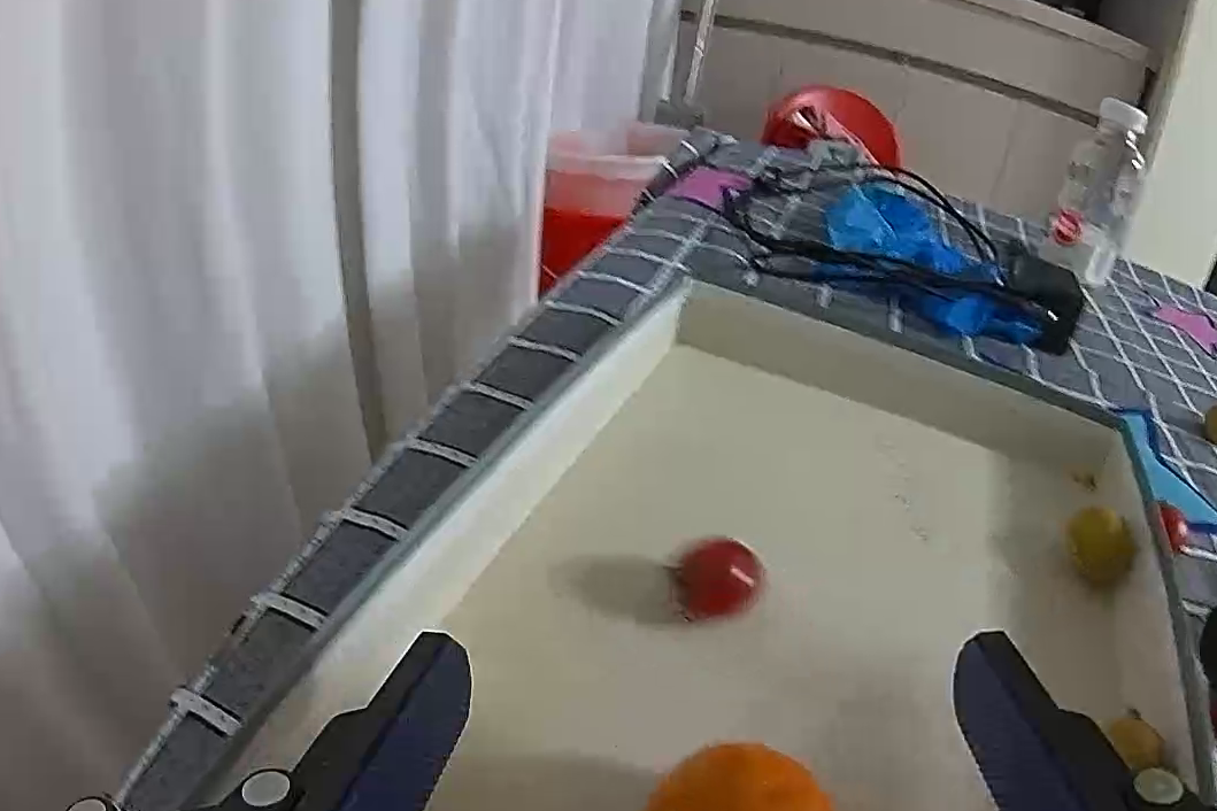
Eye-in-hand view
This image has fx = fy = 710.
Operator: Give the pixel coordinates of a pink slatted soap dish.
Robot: I don't see a pink slatted soap dish.
